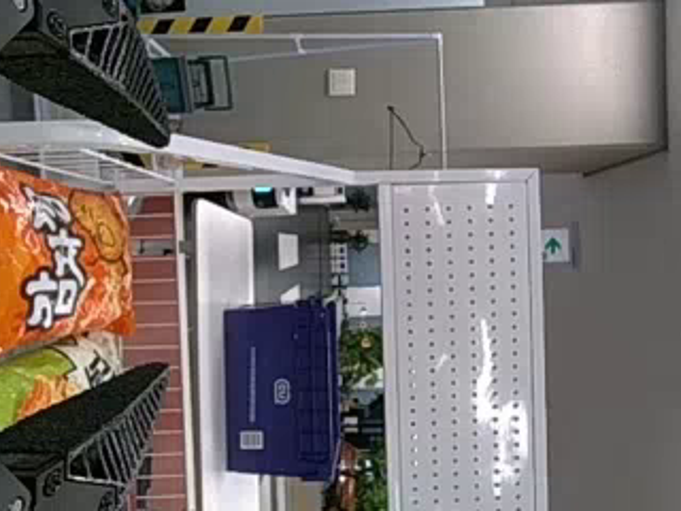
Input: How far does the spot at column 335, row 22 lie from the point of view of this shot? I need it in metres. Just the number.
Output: 2.19
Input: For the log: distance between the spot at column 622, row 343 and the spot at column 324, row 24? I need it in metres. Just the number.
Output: 2.34
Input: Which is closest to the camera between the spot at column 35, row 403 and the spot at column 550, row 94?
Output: spot at column 35, row 403
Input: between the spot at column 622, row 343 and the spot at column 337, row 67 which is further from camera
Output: spot at column 622, row 343
